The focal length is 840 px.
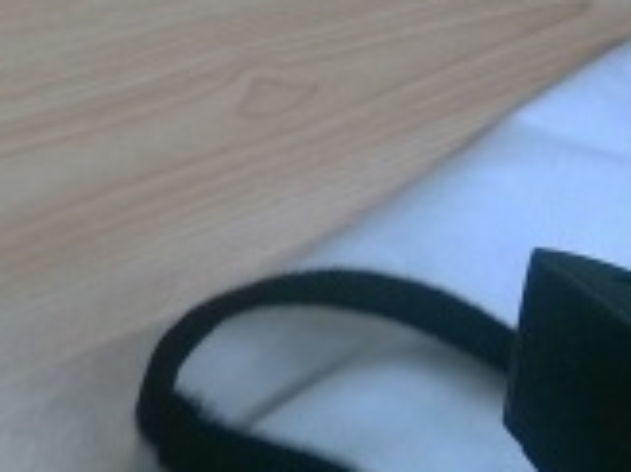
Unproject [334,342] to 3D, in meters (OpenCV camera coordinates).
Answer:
(0.002, 0.016, 0.126)

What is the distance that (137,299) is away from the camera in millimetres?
150

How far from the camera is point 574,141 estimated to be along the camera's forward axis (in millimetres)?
182

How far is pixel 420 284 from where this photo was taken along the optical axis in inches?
5.25

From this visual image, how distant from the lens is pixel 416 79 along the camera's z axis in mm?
208

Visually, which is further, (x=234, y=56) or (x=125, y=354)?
(x=234, y=56)

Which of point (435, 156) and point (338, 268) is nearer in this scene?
point (338, 268)

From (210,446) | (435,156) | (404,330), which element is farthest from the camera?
(435,156)

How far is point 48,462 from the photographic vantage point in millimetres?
127

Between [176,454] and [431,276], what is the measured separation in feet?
0.170

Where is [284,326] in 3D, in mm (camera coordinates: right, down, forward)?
(-5, 13, 124)

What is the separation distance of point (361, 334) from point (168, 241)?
1.93 inches

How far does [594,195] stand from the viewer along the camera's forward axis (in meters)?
0.169

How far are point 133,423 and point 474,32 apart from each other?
0.460 ft

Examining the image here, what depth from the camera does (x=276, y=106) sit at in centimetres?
19.0

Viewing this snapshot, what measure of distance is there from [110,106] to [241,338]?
3.04 inches

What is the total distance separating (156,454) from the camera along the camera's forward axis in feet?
0.353

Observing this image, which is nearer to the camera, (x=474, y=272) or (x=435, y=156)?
(x=474, y=272)

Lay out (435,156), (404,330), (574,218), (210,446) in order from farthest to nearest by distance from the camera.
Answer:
(435,156) > (574,218) > (404,330) > (210,446)

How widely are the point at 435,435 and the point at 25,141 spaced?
97 millimetres

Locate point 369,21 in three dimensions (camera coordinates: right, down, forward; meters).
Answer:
(0.013, -0.054, 0.217)

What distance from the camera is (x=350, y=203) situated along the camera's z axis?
0.584 ft
